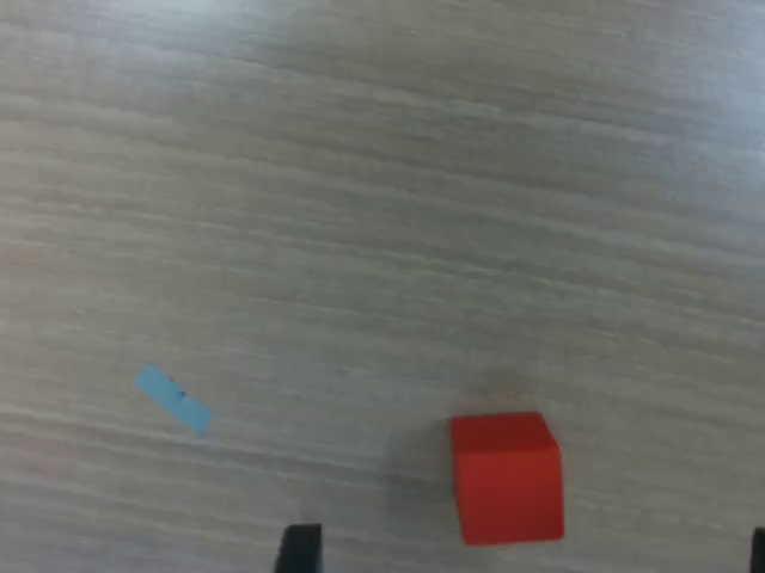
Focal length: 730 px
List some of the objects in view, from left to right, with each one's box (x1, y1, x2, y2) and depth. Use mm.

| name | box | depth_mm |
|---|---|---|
| blue tape strip | [135, 365, 212, 435] | 203 |
| red cube | [451, 412, 564, 544] | 181 |

